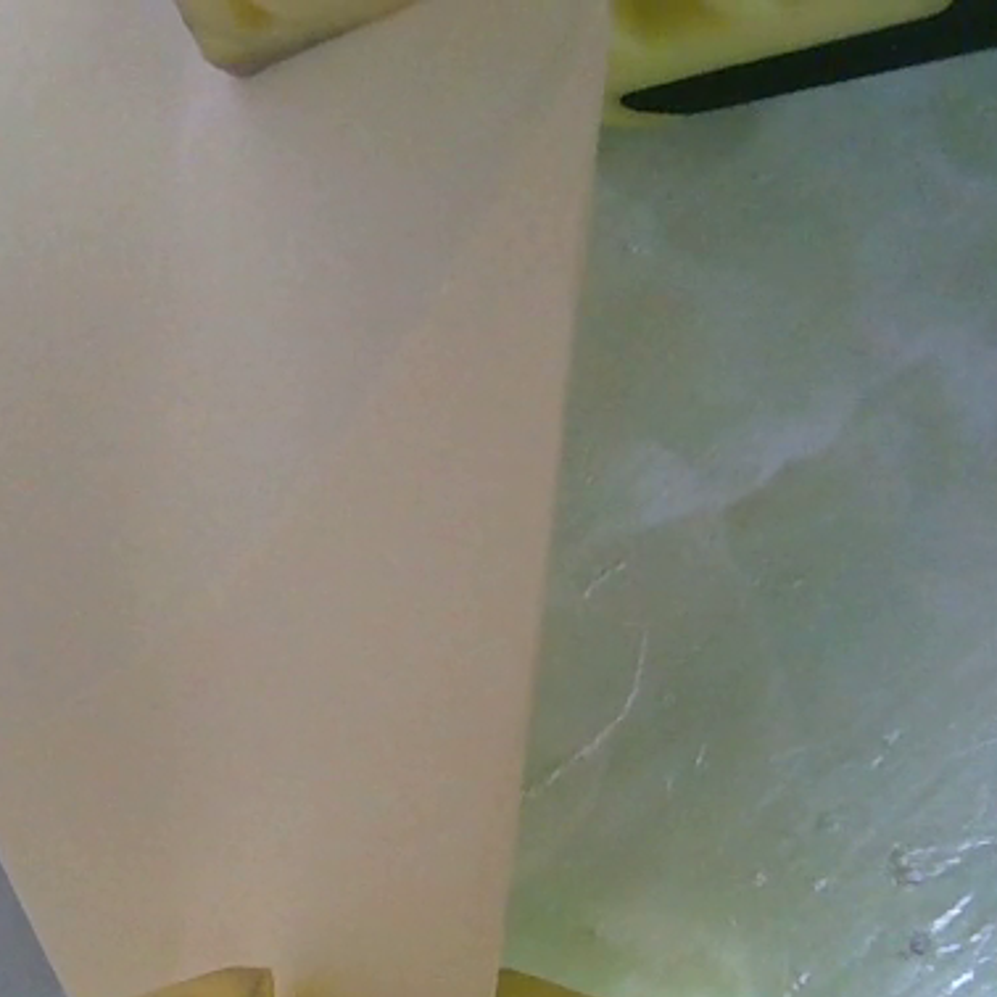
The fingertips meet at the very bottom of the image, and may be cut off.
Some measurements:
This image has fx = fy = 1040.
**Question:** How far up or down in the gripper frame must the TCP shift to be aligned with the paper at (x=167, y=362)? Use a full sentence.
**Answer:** From the hand camera's perspective, the paper at (x=167, y=362) is offset from the gripper centerline by 1.7 inches up.

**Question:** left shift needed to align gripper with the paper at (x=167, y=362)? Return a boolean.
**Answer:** true

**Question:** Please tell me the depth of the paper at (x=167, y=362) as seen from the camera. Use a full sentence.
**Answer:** In camera coordinates, the paper at (x=167, y=362) has a depth of 4.4 inches.

